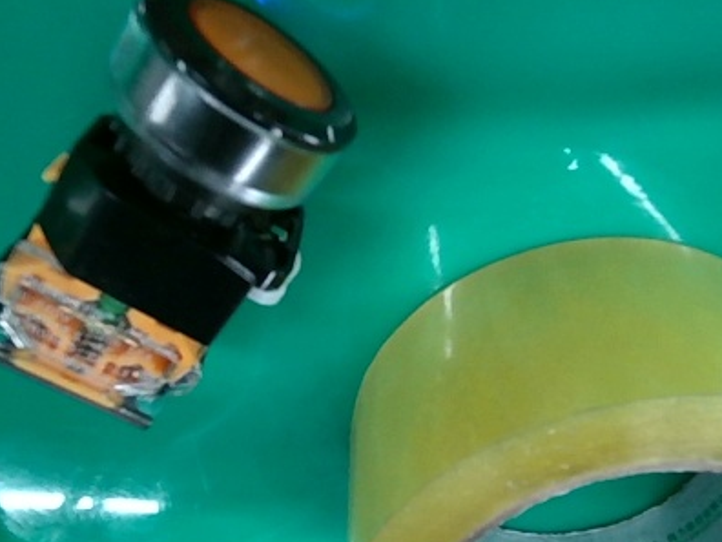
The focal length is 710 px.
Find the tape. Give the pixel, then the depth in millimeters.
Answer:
(620, 426), 106 millimeters

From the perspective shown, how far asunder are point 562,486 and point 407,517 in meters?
0.03

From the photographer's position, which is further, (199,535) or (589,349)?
(199,535)

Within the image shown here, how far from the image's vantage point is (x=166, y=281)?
0.362 ft

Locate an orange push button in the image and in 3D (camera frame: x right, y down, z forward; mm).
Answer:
[210, 79], at (-19, -24, 93)

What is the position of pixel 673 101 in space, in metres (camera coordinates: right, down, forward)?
(0.055, -0.030, 0.125)

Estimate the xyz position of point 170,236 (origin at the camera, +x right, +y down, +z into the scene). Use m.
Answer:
(-0.028, -0.005, 0.107)

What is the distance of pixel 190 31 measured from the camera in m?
0.10

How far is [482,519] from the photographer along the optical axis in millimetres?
115

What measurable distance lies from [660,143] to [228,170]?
0.262ft

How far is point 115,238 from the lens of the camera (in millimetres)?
106

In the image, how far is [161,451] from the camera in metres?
0.17

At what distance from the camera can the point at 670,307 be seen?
122 mm

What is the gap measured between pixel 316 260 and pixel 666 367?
0.07 m

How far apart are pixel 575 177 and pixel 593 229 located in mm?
12

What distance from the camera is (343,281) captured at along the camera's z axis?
14.4 centimetres

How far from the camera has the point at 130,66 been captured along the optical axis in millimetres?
96

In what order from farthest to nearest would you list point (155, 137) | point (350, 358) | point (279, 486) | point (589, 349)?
point (279, 486)
point (350, 358)
point (589, 349)
point (155, 137)

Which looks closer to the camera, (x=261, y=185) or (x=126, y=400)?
(x=261, y=185)
